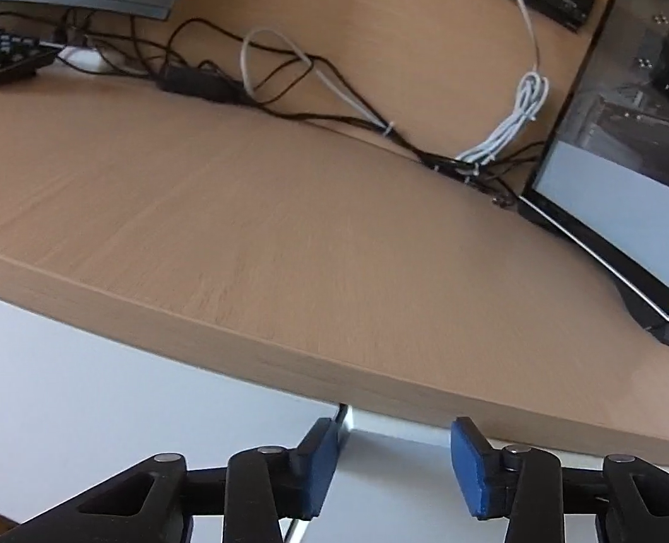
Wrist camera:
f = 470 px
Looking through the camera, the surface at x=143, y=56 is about 60.3 cm away.
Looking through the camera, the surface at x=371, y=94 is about 67.2 cm away.
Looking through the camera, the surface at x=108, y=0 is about 49.8 cm away.
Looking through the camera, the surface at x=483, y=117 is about 67.2 cm away.
